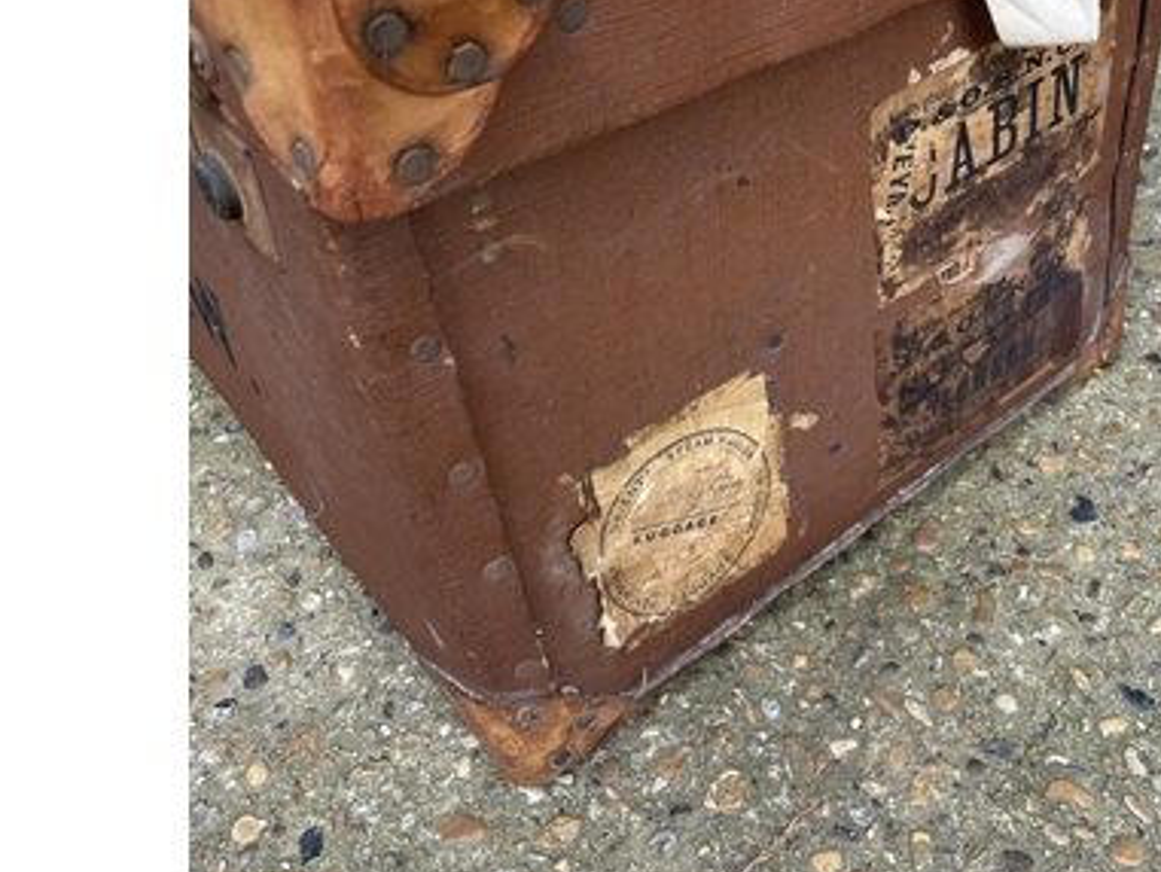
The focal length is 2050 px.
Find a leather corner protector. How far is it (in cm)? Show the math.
Pixel: (373, 25)
Opposite edges: (208, 44), (553, 4)
Apparent size = √((553 - 208)² + (44 - 4)²) = 347 px
True size ≈ 12.2 cm
Distance from the camera = focal length × true size / apparent size = 2050 × 12.2 / 347 = 72.1 cm
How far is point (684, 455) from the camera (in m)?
0.961
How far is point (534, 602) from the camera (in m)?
0.943
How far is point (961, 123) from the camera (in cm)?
98.0
